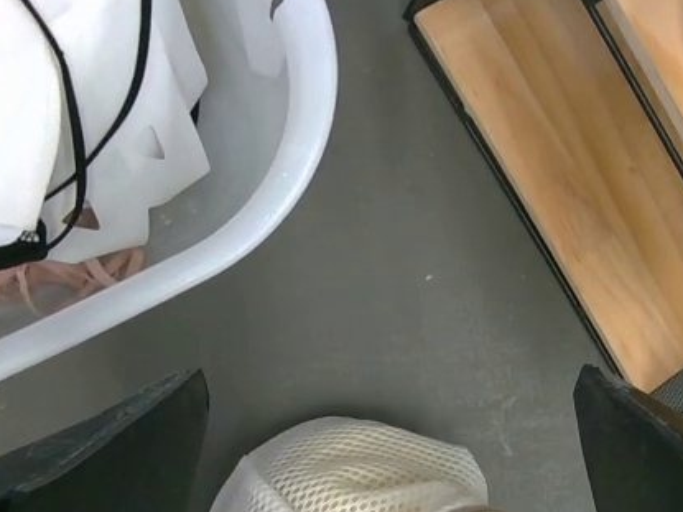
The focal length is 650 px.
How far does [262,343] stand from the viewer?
0.389 metres

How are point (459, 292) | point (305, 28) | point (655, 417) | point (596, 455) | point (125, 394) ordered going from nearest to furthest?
point (655, 417)
point (596, 455)
point (305, 28)
point (125, 394)
point (459, 292)

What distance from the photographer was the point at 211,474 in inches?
14.86

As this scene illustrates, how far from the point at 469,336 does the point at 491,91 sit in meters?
0.156

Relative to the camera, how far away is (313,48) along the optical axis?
10.01 inches

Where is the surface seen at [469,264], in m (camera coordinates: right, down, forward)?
(0.083, 0.006, 0.411)

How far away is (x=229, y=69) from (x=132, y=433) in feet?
0.875

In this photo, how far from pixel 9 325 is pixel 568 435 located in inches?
13.56

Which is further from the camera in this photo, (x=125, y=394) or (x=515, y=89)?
(x=515, y=89)

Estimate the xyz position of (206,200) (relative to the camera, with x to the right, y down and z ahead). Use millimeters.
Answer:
(-78, -32, 384)

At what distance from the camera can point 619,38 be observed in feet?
0.866

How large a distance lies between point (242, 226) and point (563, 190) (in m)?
0.243

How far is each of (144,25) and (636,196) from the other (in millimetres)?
312

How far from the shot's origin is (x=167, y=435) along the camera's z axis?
0.125 m

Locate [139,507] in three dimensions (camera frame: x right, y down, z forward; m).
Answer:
(-0.035, 0.044, 0.111)

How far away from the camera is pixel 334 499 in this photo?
295mm

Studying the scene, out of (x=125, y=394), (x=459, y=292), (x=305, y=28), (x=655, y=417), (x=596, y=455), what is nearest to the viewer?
(x=655, y=417)

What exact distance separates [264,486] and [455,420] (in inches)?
5.53

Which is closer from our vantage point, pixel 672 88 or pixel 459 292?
pixel 672 88

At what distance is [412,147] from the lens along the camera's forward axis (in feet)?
1.353

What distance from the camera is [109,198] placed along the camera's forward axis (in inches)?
13.27

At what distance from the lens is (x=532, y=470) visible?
1.323ft
